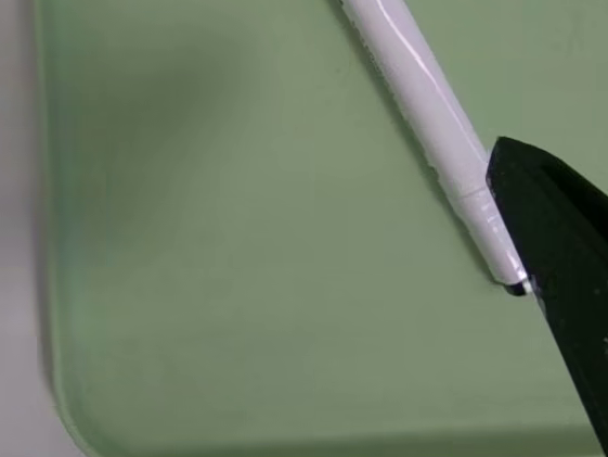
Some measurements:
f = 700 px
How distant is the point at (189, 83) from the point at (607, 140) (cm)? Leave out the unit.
13.7
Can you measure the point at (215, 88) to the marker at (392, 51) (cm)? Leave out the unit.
5.5
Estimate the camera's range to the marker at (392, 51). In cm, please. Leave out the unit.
21.5
